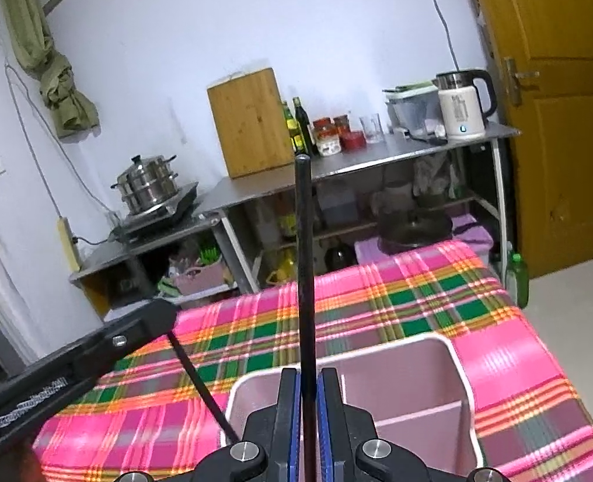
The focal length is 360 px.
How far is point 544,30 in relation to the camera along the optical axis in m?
0.978

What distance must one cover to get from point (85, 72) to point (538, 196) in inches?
85.14

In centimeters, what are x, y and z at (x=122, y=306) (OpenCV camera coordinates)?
(-79.7, 27.8, 148.4)

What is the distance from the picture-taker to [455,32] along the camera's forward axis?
4.402 feet

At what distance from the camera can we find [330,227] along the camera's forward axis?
1.595 meters

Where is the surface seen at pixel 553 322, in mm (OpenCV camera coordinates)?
(1034, 290, 1147)

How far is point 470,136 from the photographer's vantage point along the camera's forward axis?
1091mm

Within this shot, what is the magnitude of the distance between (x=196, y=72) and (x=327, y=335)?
146.0cm

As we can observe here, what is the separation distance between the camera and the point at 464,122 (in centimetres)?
108.6

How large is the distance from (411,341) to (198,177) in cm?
160.2

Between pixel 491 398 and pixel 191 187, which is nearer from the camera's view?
pixel 491 398

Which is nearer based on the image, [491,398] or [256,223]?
[491,398]

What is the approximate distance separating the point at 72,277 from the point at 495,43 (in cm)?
192.5

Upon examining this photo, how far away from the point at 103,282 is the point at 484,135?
5.473ft

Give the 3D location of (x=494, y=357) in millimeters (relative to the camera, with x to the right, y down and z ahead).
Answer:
(217, 121, 334)

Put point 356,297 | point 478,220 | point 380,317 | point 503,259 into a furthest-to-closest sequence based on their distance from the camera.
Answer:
point 478,220
point 503,259
point 356,297
point 380,317

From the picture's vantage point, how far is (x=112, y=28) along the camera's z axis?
1370mm

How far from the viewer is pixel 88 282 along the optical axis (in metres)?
1.403

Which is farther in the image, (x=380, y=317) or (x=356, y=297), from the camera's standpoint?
(x=356, y=297)

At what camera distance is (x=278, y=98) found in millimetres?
1461

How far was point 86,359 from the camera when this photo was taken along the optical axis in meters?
0.121

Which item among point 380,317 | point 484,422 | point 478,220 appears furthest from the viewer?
point 478,220

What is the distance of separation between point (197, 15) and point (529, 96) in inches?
56.57
